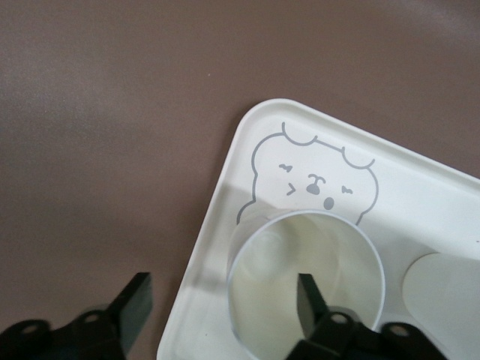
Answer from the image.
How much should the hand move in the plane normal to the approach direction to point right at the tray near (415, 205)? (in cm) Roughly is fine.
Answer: Right by 15 centimeters, then up by 4 centimeters.
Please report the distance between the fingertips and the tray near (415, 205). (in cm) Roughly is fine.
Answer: Approx. 17 centimeters.
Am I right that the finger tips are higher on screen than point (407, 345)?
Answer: Yes.
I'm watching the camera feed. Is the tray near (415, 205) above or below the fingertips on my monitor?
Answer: Above.
